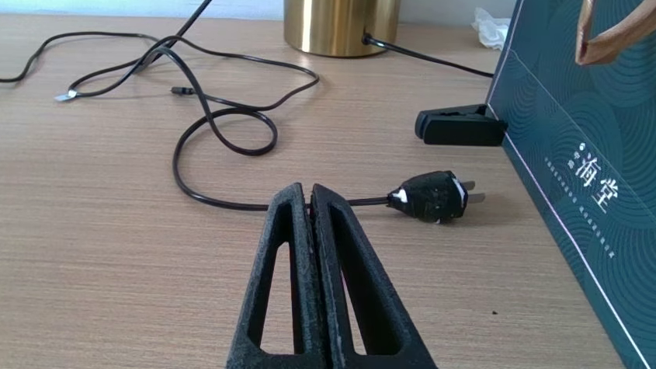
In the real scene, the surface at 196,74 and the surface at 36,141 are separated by 162 mm, point to point.
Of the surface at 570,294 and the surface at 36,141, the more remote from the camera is the surface at 36,141.
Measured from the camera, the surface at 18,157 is 339 mm away.
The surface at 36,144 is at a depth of 353 mm.
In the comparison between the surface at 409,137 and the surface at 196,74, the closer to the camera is the surface at 409,137.
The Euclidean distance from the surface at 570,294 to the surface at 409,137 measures 167 mm.
